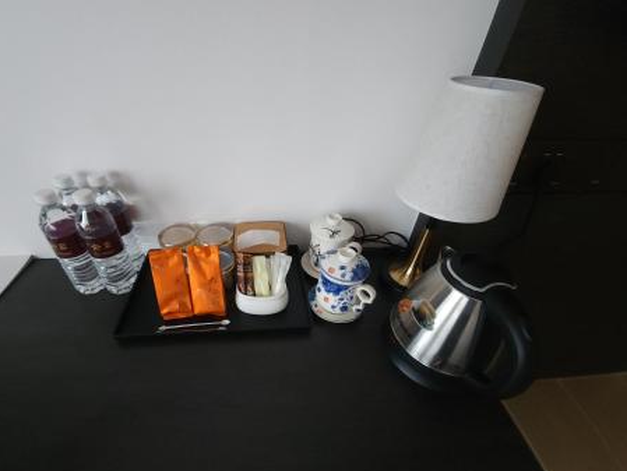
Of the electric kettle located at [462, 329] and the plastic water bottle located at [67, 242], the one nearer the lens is the electric kettle.
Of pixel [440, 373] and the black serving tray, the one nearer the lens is pixel [440, 373].
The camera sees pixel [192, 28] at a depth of 58 cm.
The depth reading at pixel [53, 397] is 57 cm.
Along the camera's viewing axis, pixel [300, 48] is 60 cm out.
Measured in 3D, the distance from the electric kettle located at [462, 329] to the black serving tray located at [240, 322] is 35 cm.
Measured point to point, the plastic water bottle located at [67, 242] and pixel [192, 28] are 41 cm apart.
